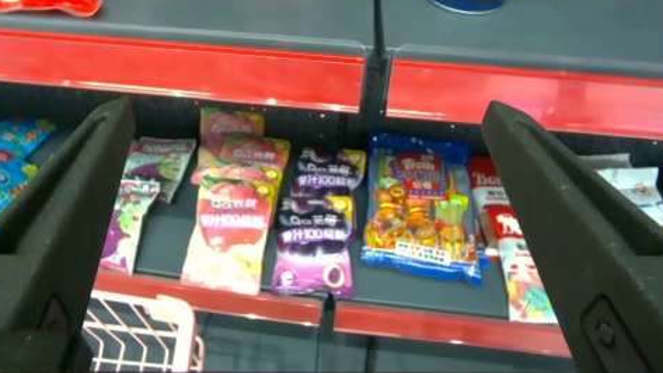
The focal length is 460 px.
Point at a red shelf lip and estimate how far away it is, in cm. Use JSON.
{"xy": [126, 65], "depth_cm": 35.2}
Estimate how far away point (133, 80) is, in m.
0.354
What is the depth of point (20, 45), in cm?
36.4
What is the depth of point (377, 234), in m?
0.655
